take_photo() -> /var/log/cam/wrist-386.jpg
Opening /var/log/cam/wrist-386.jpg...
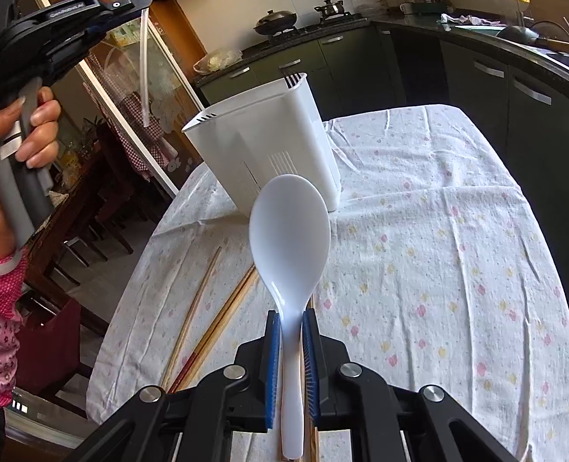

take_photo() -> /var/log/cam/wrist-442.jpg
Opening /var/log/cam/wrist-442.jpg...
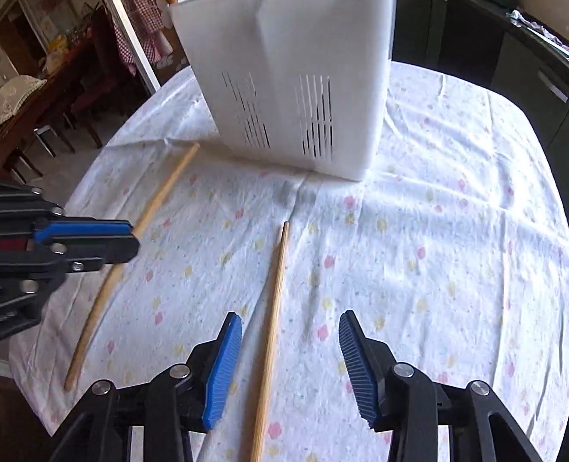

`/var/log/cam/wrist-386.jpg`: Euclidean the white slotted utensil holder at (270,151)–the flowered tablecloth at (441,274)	208 mm.
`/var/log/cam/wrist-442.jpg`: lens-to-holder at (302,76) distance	146 mm.
